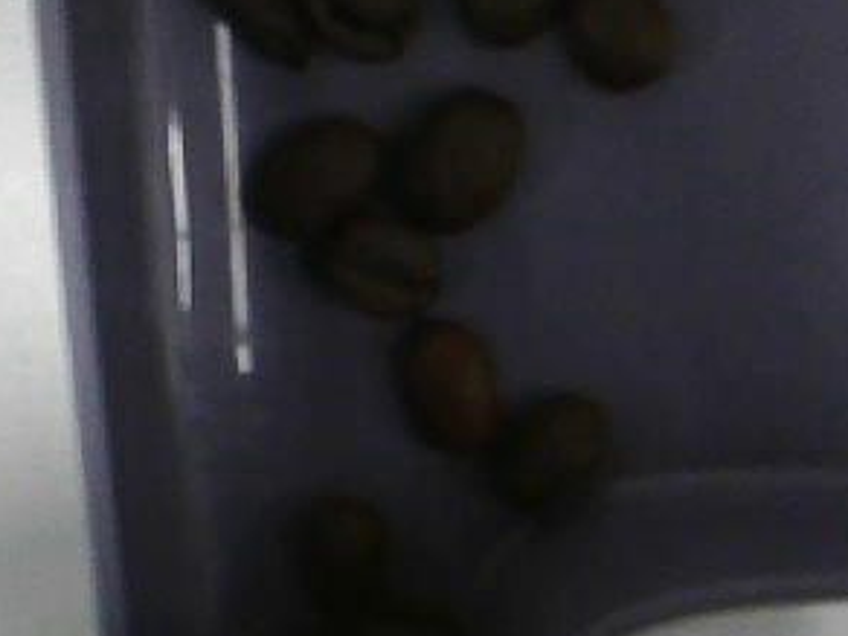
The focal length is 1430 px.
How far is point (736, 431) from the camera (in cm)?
11.7
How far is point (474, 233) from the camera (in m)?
0.112
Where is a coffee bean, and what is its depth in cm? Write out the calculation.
Pixel: (457, 161)
Edges: (418, 225), (501, 100)
Size in the image = √((501 - 418)² + (225 - 100)²) = 150 px
Actual size ≈ 1.1 cm
Depth = focal length · actual size / size in the image = 1430 · 1.1 / 150 = 10.5 cm
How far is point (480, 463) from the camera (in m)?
0.116
